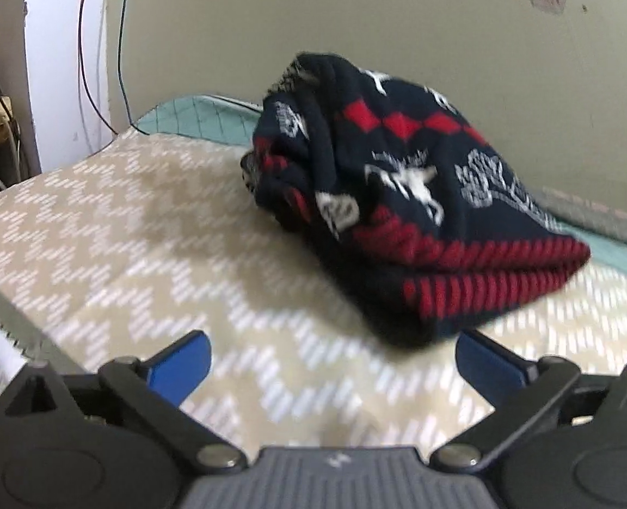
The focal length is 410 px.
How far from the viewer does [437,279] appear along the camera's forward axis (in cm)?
20.5

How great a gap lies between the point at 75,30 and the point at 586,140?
0.661 metres

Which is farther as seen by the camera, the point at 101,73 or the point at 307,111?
the point at 101,73

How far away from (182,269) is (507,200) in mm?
216

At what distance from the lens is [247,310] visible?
8.49 inches

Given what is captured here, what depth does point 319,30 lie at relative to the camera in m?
0.392

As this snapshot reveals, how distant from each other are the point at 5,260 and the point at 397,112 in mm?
303

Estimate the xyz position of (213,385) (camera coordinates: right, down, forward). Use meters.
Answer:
(-0.046, 0.060, 0.174)

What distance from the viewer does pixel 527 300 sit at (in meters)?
0.227

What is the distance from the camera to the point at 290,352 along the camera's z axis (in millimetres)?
194

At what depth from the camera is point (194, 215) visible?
0.294 metres

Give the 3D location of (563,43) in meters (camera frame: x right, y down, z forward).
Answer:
(0.244, -0.208, 0.304)

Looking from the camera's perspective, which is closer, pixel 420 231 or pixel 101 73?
pixel 420 231

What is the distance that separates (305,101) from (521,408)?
23.9 cm

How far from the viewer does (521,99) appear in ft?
1.154

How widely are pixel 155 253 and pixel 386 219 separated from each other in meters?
0.152

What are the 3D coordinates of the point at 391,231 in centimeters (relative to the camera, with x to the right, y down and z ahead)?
(3.7, -1.1, 19.1)

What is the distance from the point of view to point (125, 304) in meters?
0.210

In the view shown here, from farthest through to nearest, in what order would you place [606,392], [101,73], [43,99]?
1. [101,73]
2. [43,99]
3. [606,392]

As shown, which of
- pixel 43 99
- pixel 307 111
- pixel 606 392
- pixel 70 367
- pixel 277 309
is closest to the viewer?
pixel 606 392

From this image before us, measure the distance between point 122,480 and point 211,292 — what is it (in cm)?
17.7

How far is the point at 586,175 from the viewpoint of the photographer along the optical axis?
14.14 inches

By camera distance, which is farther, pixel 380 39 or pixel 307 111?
pixel 380 39
